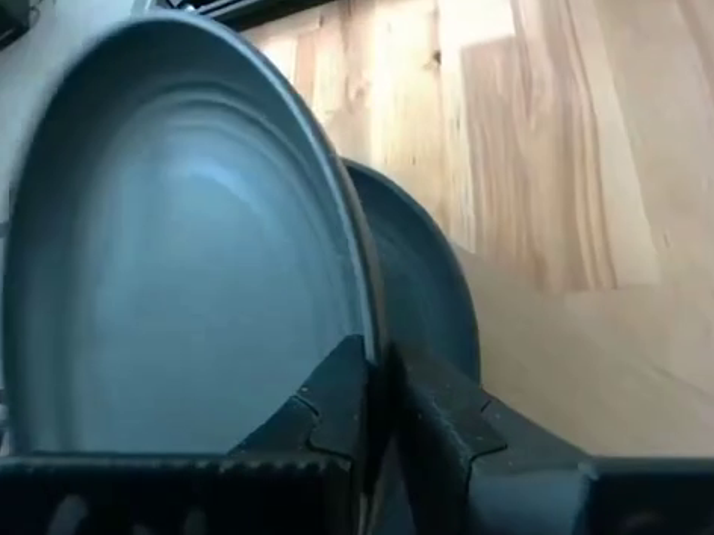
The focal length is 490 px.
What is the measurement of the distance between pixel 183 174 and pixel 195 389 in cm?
5.9

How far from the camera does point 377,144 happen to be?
0.959 feet

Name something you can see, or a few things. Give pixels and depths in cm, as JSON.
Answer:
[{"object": "shelf board", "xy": [637, 392], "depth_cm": 19.1}]

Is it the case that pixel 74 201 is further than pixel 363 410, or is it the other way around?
pixel 74 201

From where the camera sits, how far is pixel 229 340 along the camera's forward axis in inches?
4.86

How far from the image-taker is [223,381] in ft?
0.411

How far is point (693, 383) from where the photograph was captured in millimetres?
186

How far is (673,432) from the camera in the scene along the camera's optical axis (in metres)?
0.181

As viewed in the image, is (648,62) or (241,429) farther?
(648,62)

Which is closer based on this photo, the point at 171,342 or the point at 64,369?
the point at 171,342

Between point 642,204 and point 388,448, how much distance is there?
18.8cm

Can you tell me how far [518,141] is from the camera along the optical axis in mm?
259

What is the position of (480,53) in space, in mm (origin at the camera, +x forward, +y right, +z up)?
(293, 73, 127)

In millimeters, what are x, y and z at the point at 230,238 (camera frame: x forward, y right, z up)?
(123, -32, 7)

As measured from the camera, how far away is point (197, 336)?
12.9cm

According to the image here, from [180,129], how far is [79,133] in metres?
0.042

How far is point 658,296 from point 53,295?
22.9cm

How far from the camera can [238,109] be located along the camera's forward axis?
12.1 centimetres
